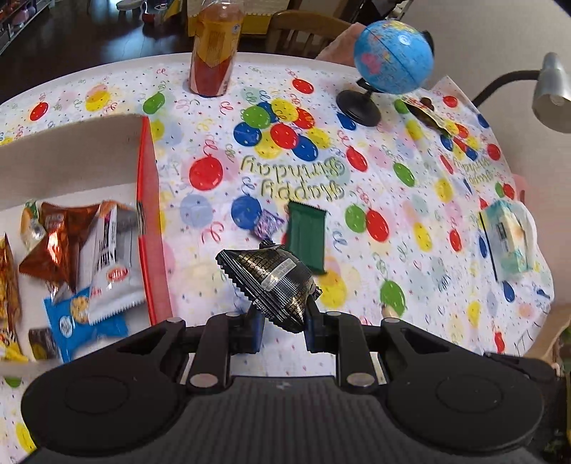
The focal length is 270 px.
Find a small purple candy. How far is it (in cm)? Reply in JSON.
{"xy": [267, 224], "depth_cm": 31.8}
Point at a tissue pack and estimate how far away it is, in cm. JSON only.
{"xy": [507, 241], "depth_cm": 39.6}
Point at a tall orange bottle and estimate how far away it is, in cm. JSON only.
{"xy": [214, 46], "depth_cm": 29.0}
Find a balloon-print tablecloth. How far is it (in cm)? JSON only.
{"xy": [393, 214], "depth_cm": 38.5}
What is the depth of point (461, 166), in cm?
51.2
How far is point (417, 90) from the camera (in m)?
0.587
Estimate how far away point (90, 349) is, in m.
0.202
